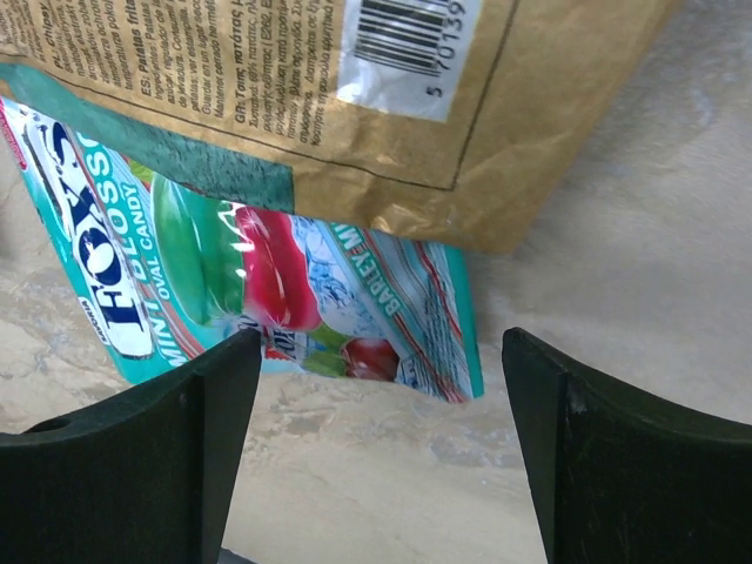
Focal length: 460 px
**Which way, and how far, should the hand shift sideways to be centered on the teal packet located at (212, 259), in mm? A rough figure will do.**
left by 47 mm

**Which way, and how far, should the hand shift sideways to be centered on the tan-brown packet located at (353, 106), in mm? A rough figure will do.**
left by 5 mm

**Project the fingertip-to-teal packet located at (212, 259) vector onto the approach axis: how long is it, in mm? A rough figure will do.**
7 mm

